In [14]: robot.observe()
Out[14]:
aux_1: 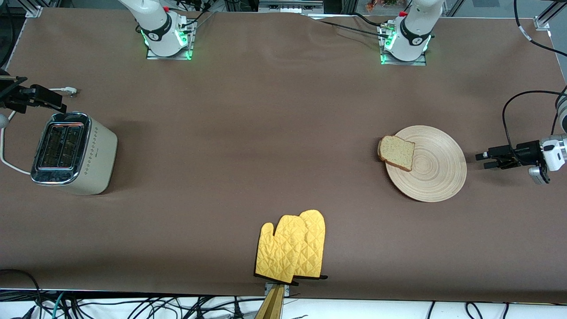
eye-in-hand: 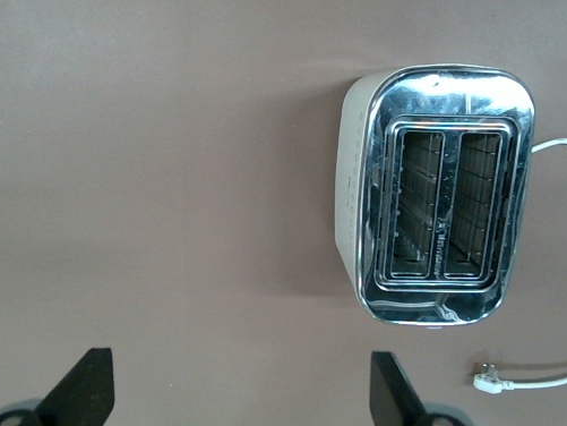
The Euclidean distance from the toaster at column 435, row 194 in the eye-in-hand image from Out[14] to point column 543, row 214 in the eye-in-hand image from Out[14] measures 29 centimetres.
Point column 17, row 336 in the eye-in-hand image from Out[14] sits 63 centimetres from the camera.
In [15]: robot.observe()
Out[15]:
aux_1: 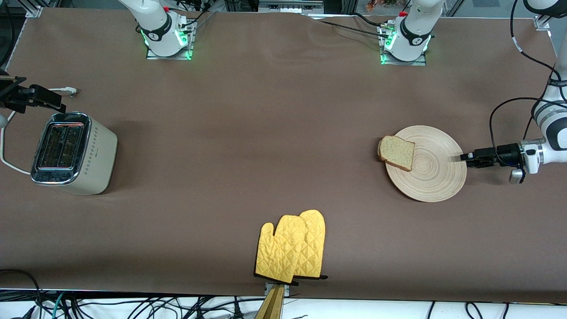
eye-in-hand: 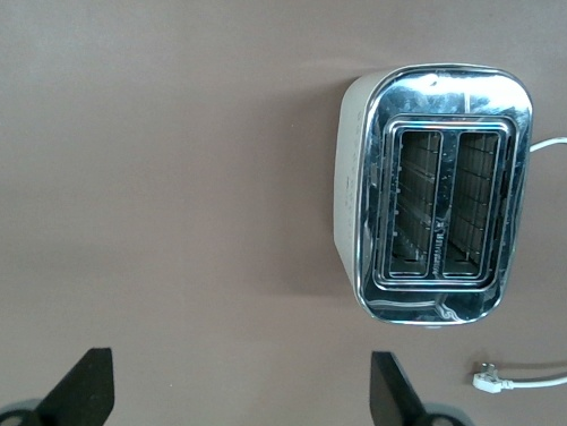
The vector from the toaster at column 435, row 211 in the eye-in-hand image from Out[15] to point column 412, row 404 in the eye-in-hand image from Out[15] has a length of 32 centimetres.
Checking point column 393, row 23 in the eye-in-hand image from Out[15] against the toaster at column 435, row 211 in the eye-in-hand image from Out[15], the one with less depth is the toaster at column 435, row 211 in the eye-in-hand image from Out[15].
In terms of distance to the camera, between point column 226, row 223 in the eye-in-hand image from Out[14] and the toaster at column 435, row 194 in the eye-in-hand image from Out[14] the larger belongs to point column 226, row 223 in the eye-in-hand image from Out[14].
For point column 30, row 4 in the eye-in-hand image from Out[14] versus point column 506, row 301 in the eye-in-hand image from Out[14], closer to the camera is point column 30, row 4 in the eye-in-hand image from Out[14].
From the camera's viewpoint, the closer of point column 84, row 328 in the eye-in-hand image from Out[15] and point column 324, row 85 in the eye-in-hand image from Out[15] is point column 324, row 85 in the eye-in-hand image from Out[15].
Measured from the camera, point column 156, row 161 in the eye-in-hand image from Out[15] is 57 centimetres away.
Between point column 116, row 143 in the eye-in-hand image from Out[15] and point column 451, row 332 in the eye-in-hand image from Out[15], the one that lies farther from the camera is point column 451, row 332 in the eye-in-hand image from Out[15].
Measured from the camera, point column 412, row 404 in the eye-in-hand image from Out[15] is 12 centimetres away.
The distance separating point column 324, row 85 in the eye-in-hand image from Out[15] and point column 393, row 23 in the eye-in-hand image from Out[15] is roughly 11 centimetres.
